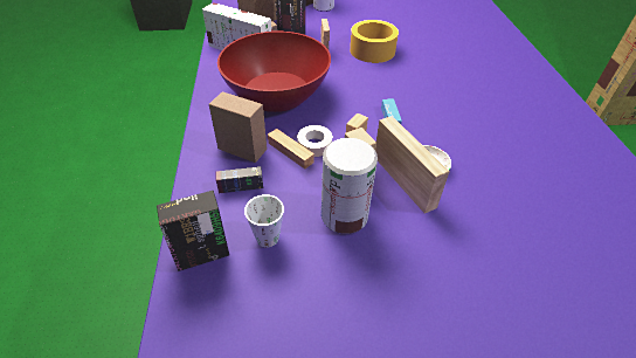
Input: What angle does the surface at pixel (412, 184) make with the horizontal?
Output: about 90 deg
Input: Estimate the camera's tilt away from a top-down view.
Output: about 43 deg
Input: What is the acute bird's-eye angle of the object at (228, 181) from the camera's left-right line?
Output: about 10 deg
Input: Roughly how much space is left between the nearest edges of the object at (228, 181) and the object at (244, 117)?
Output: about 4 centimetres
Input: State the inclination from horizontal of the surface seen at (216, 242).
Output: about 90 deg
